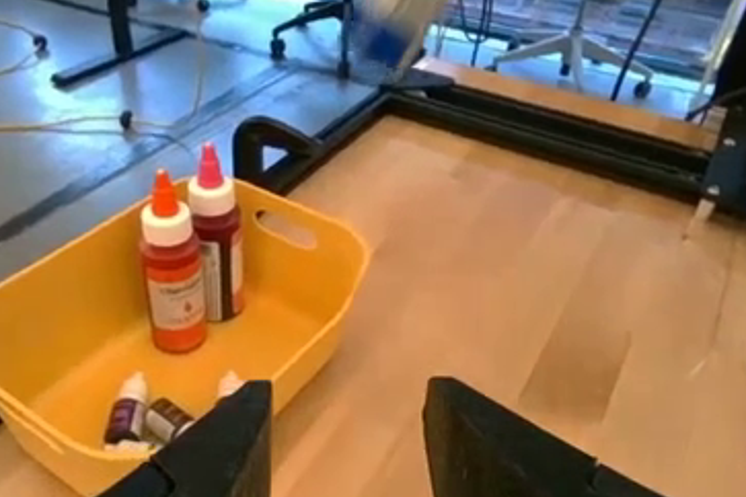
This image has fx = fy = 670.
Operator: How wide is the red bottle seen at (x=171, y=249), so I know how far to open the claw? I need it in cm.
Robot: 3.2 cm wide.
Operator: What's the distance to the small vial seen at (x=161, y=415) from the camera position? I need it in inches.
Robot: I'd estimate 14.3 in.
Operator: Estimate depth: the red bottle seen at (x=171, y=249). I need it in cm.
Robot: 37.4 cm or so.
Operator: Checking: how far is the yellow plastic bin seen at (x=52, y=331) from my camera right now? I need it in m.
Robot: It's 0.381 m away.
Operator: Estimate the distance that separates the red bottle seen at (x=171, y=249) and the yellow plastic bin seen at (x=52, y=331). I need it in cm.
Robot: approx 8.4 cm
